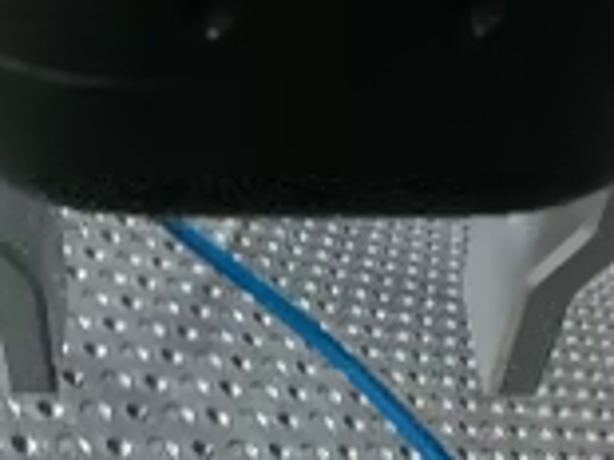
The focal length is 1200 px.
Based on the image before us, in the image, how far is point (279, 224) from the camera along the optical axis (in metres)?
0.511

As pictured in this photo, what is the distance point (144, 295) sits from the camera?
1.264ft

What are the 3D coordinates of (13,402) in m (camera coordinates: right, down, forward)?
(-0.074, 0.043, 0.296)

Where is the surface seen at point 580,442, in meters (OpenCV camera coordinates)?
(0.101, 0.079, 0.459)

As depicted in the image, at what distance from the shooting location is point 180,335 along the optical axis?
0.373 meters

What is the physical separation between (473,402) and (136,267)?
13.3cm

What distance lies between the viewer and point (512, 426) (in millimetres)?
442

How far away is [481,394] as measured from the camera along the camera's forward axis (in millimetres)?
452

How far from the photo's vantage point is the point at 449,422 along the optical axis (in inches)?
16.41

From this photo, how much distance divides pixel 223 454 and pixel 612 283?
0.410 meters

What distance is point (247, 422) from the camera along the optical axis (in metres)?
0.348

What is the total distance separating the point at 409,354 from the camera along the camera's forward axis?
0.453 meters

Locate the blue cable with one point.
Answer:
(409,422)

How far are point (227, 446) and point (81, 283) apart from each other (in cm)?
7.7

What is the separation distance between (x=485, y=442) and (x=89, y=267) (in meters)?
0.148
